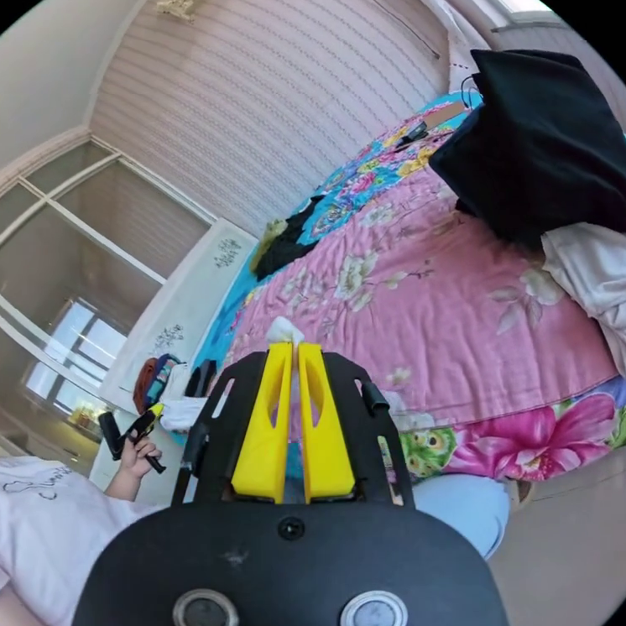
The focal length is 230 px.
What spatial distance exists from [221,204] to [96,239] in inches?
55.65

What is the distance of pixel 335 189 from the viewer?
1.66 meters

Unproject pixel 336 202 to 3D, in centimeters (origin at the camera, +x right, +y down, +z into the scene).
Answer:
(15.8, -69.9, 142.2)

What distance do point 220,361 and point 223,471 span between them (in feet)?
4.53

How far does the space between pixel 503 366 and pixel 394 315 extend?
0.27 metres

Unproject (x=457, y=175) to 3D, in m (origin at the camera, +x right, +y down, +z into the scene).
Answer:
(0.297, -0.286, 0.394)

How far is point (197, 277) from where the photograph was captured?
6.649 ft

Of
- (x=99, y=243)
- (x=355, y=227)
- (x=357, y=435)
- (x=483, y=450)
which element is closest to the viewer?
(x=357, y=435)

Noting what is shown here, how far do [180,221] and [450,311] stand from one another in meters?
2.97

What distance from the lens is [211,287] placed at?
2.07 metres

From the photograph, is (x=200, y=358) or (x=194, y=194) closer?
(x=200, y=358)

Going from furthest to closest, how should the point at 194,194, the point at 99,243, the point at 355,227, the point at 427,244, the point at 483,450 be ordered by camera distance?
the point at 194,194 → the point at 99,243 → the point at 355,227 → the point at 427,244 → the point at 483,450

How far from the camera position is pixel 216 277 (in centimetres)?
215.4

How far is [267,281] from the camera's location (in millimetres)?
1486

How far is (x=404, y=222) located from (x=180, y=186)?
8.812ft

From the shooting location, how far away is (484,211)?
1.266ft

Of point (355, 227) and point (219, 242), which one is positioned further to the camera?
point (219, 242)

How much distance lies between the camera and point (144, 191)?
220.0cm

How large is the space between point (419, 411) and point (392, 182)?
1038 mm

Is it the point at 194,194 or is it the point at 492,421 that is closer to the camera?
the point at 492,421

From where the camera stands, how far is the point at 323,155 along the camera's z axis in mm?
2011

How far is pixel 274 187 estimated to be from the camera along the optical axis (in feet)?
7.53

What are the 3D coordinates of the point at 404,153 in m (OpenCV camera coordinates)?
(0.516, -0.893, 1.121)
